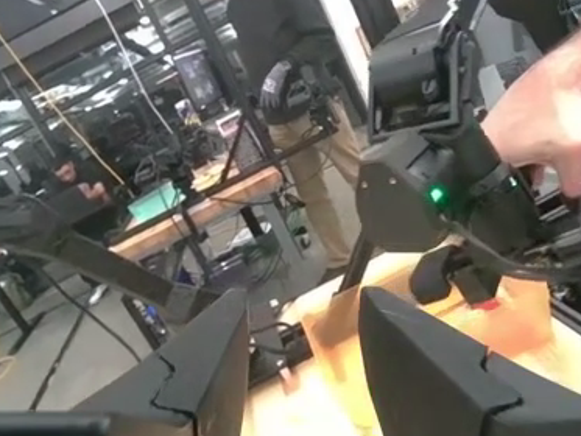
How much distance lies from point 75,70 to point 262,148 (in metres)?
2.473

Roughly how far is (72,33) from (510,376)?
434.6 cm

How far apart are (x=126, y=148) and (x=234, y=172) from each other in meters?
2.252

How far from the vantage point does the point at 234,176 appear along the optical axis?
2.136 m

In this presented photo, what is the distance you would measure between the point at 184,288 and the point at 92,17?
3.775 m

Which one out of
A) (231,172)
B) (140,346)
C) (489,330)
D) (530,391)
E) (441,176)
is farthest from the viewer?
(140,346)

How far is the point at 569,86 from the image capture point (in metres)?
0.340

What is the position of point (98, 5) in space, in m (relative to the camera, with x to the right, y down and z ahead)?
(-1.453, -1.611, 3.740)

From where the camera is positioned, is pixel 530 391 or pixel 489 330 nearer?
pixel 530 391

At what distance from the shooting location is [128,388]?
6.2 cm

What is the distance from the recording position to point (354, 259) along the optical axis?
697 millimetres

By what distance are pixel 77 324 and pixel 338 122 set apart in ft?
10.570

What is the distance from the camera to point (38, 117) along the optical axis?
4015mm

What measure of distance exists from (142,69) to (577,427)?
4.131 metres

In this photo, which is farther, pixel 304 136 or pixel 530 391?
pixel 304 136

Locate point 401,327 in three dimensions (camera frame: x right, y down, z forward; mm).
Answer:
(18, 18, 85)

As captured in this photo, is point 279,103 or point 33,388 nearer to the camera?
point 279,103

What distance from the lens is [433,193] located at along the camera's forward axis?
293 millimetres

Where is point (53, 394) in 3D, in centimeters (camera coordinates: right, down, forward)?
(-155.0, 115.7, 319.5)

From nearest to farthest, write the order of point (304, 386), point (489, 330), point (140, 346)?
1. point (489, 330)
2. point (304, 386)
3. point (140, 346)

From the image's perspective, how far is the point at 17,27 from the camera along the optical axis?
12.356 ft

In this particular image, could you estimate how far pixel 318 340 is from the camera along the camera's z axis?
679mm

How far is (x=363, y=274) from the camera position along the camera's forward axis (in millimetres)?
706
